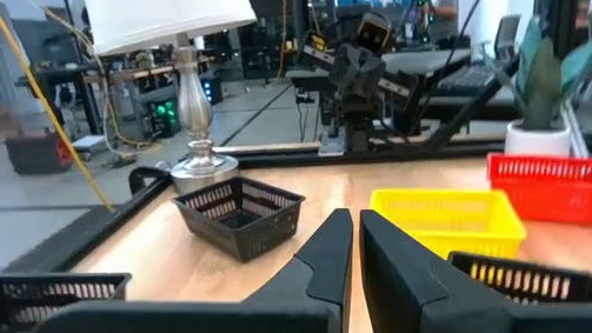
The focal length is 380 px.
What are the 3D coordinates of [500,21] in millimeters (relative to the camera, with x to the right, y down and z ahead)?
(2595, -1835, 4651)

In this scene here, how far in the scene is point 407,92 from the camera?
22.41 inches

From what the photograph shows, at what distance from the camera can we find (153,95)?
13.844 ft

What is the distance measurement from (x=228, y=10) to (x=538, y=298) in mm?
522

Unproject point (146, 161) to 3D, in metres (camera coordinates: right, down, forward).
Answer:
(-1.399, -0.045, 3.661)

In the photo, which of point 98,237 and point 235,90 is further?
point 235,90

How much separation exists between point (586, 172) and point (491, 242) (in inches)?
10.71

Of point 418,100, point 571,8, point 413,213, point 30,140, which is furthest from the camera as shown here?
point 30,140

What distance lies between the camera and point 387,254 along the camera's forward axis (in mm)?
75

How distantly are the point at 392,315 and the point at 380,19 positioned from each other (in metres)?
0.56

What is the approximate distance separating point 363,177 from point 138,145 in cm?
384.3

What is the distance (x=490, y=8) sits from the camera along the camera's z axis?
4675mm

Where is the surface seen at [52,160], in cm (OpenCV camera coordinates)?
(-225.6, -5.5, 364.4)

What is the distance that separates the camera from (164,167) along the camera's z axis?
734 millimetres

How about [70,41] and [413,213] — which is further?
[70,41]

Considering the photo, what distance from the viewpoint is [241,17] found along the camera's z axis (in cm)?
58.2

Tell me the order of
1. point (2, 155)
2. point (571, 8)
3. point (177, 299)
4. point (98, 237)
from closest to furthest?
point (177, 299) < point (98, 237) < point (571, 8) < point (2, 155)

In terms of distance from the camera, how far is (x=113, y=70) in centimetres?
398.7

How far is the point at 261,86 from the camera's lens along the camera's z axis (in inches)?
266.28

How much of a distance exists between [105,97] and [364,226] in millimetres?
4396

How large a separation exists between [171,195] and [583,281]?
0.59m

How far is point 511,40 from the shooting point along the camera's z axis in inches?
181.58

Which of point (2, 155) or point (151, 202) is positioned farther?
point (2, 155)
